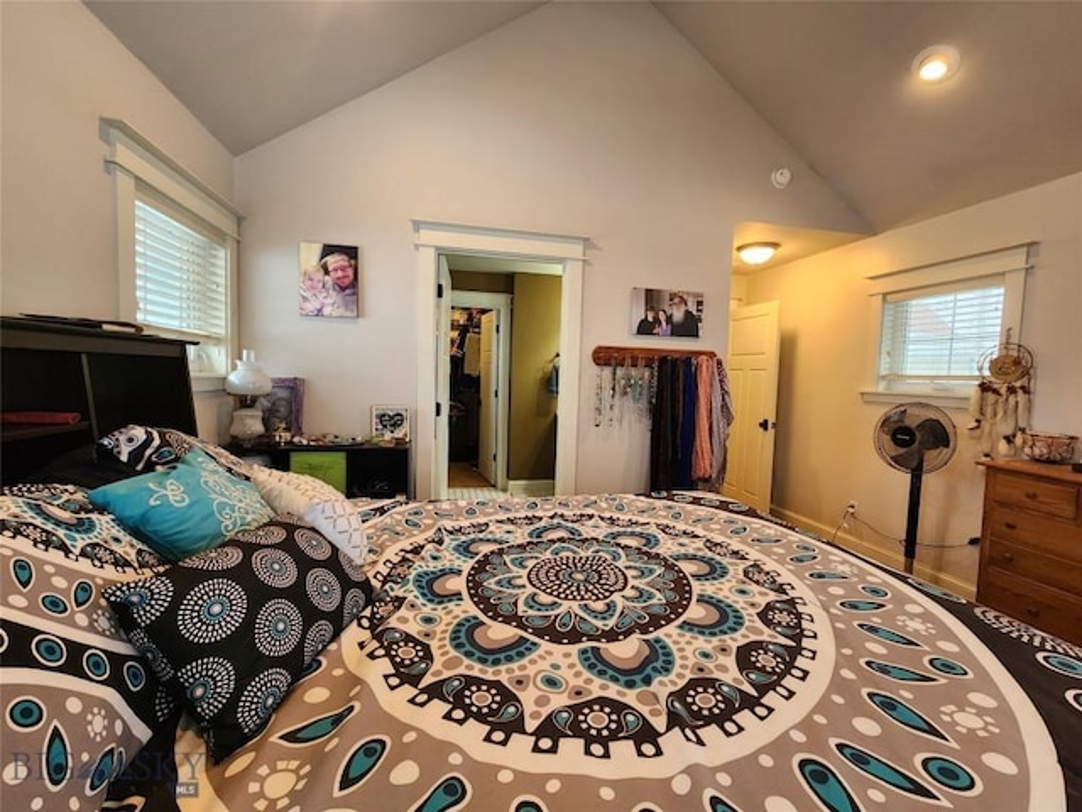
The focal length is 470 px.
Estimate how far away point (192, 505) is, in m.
0.970
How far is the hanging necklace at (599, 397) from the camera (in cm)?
306.4
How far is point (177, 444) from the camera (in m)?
1.170
